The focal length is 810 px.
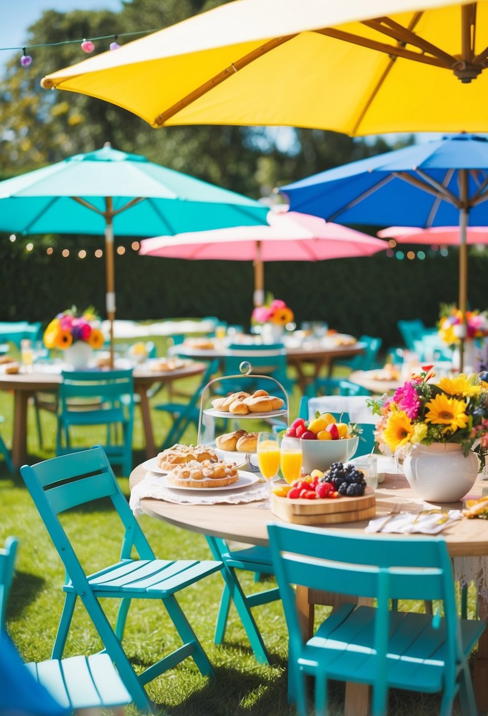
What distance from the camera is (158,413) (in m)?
9.98

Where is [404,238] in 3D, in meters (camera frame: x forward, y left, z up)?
(9.98, -1.97, 1.47)

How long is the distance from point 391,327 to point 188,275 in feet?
15.4

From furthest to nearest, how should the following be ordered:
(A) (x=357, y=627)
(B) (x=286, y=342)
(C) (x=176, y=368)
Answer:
(B) (x=286, y=342) → (C) (x=176, y=368) → (A) (x=357, y=627)

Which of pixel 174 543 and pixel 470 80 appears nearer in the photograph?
pixel 470 80

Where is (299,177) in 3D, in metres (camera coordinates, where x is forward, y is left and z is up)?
(25.62, -1.76, 5.69)

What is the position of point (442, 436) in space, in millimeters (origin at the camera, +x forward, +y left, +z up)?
(2766, -675, -267)

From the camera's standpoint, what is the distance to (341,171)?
18.5 feet

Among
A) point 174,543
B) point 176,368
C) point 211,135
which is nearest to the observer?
point 174,543

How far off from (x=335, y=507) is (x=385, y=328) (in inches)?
593

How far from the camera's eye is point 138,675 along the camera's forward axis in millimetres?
3039

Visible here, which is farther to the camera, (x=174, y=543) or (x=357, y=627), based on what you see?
(x=174, y=543)

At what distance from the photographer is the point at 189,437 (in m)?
8.41

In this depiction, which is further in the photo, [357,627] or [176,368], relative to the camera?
[176,368]

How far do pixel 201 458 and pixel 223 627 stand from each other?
1.04 meters

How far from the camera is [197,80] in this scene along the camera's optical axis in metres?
3.76

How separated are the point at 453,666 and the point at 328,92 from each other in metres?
3.10

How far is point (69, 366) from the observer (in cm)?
692

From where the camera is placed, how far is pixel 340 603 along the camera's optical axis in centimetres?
310

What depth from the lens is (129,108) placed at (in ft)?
12.3

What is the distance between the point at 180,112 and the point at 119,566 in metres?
2.17

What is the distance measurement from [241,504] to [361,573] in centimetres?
77

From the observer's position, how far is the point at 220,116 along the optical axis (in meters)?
4.15
